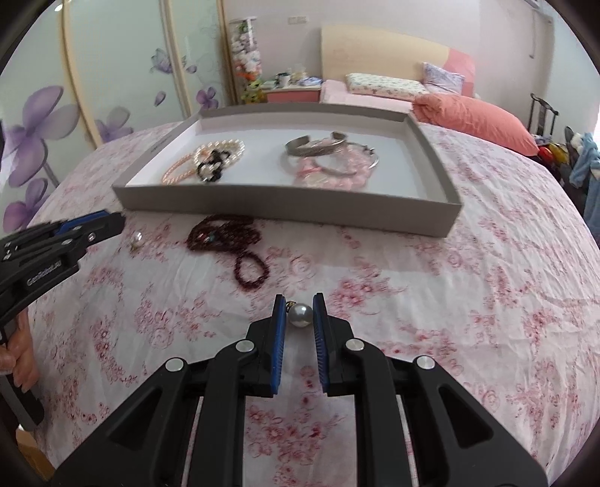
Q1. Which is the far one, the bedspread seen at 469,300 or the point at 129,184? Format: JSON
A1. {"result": "point at 129,184"}

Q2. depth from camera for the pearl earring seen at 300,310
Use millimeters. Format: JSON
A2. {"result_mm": 119}

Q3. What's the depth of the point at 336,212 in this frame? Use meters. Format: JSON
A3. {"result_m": 0.160}

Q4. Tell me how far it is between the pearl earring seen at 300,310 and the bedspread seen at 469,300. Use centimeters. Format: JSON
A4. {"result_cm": 11.5}

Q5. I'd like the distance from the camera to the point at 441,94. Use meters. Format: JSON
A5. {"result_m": 0.897}

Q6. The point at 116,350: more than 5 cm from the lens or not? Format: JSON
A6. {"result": true}

